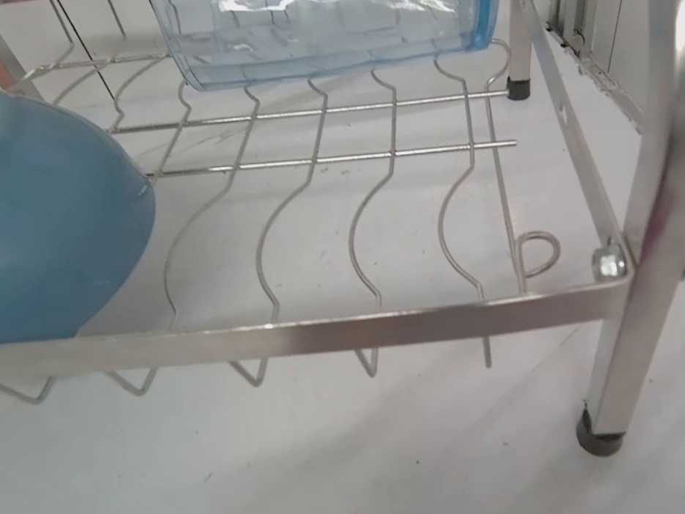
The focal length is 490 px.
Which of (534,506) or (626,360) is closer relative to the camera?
(626,360)

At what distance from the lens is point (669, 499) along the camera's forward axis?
0.459ft

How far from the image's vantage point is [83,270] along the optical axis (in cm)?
18.2

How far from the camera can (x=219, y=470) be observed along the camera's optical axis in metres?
0.19

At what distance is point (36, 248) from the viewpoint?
173 mm

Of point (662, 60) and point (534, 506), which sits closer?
point (662, 60)

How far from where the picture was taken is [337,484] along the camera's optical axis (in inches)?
6.94

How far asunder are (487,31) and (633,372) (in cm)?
17.2

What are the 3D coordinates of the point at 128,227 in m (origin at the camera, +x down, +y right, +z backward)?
(-0.009, -0.072, -0.197)

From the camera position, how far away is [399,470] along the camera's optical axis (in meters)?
0.17

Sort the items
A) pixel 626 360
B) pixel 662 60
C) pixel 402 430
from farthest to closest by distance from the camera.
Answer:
pixel 402 430
pixel 626 360
pixel 662 60

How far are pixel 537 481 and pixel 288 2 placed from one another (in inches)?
8.10

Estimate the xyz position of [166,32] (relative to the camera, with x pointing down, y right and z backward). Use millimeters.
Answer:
(-86, -69, -235)

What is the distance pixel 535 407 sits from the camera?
175mm

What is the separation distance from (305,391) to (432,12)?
0.545 feet

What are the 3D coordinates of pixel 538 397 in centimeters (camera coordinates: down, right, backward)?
(5.1, 7.6, -17.7)

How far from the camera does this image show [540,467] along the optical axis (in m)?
0.16

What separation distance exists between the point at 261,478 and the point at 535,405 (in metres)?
0.10

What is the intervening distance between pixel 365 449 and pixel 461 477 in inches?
1.46

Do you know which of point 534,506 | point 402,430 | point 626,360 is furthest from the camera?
point 402,430

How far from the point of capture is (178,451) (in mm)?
203

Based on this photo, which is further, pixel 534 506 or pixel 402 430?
pixel 402 430

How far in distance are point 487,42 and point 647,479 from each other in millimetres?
196
